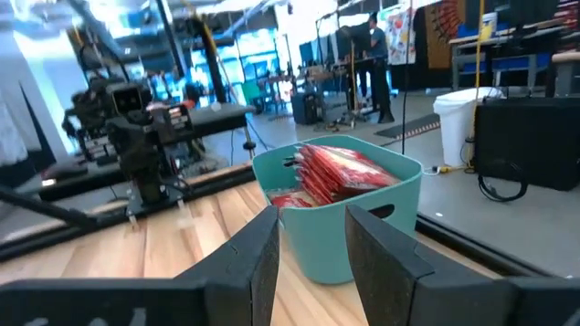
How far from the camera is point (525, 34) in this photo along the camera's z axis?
2122 mm

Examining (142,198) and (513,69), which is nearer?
(142,198)

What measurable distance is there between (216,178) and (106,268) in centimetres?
32.9

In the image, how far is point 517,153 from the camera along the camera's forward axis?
1891mm

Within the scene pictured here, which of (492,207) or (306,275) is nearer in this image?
(306,275)

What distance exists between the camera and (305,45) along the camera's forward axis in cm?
485.5

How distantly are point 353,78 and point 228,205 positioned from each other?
3900 mm

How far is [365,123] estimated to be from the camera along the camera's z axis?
421.7cm

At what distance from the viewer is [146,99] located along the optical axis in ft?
1.822

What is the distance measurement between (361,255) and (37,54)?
6.008 meters

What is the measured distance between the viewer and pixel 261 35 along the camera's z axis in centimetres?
500.1

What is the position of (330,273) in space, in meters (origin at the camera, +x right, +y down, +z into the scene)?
(0.048, 0.131, 0.352)

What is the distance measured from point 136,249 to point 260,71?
4.832 metres

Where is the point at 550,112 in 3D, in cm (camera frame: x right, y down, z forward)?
(153.6, -29.7, 174.8)

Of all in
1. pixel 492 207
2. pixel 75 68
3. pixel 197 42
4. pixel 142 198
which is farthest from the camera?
pixel 75 68

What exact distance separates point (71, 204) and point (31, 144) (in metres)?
5.020

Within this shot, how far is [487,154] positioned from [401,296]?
235.4 centimetres

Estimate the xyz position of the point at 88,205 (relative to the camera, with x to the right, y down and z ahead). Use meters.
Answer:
(-0.568, 0.118, 0.827)

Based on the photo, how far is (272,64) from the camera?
16.603ft

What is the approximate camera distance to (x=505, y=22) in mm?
2187

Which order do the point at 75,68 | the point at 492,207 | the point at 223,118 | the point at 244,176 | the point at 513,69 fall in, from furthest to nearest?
the point at 75,68, the point at 513,69, the point at 492,207, the point at 223,118, the point at 244,176

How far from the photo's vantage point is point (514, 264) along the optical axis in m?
0.329

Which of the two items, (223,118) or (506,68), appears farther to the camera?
(506,68)
